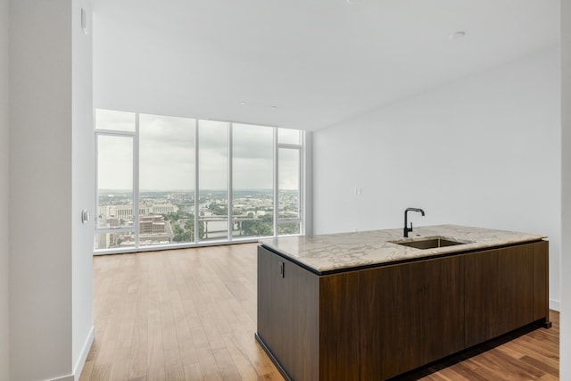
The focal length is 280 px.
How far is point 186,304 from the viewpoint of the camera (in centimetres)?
306

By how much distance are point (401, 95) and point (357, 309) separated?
12.8ft

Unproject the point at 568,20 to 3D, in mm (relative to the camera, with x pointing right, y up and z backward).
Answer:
(1534, 918, -1536)

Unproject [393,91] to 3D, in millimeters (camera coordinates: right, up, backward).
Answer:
(1620, 1492, -4273)

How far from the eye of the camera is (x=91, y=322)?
2.34 metres

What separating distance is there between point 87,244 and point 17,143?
0.91 metres

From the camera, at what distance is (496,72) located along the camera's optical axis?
339cm

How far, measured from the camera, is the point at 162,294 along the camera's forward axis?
11.1ft

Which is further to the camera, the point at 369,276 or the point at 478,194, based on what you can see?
the point at 478,194

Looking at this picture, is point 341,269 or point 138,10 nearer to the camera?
point 341,269

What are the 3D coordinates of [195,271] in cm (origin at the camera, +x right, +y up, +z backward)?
(-136, -123, -430)

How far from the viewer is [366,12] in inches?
91.1

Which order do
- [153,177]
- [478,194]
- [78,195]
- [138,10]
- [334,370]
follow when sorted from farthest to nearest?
[153,177], [478,194], [138,10], [78,195], [334,370]

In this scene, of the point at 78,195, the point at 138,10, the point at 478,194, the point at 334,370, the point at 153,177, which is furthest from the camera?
the point at 153,177

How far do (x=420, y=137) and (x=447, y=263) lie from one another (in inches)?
117

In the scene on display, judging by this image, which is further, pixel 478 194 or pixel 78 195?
pixel 478 194

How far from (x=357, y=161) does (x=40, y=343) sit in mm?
5250

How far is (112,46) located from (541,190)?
465 centimetres

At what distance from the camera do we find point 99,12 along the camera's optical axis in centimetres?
229

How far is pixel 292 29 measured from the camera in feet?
8.40

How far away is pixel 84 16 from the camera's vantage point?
2014mm

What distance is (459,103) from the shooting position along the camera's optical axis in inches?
149

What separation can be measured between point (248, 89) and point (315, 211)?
4.01 m
